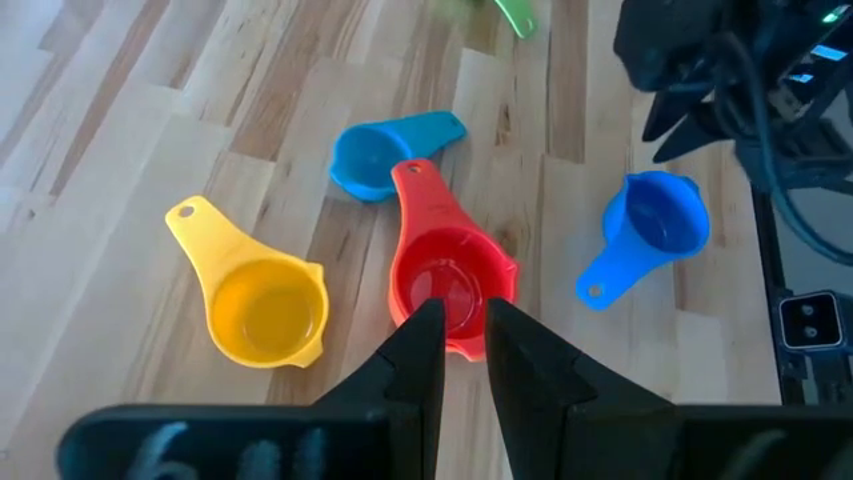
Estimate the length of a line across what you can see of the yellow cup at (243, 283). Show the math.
Physical size ≈ 6.5 cm
Edge pixels: (212, 338), (266, 245)
Apparent size = √((266 - 212)² + (338 - 245)²) = 108 px
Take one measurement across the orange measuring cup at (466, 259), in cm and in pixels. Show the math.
Physical size ≈ 8.2 cm
Edge pixels: (394, 258), (515, 261)
Apparent size = √((515 - 394)² + (261 - 258)²) = 121 px
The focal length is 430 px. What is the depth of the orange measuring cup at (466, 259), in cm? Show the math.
Depth = focal length · physical size / apparent size = 430 · 8.2 / 121 = 29.1 cm
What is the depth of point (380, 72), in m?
0.40
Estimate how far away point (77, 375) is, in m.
0.27
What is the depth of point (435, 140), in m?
0.36
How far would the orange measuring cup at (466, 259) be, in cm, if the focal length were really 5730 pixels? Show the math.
Depth = focal length · physical size / apparent size = 5730 · 8.2 / 121 = 388.3 cm
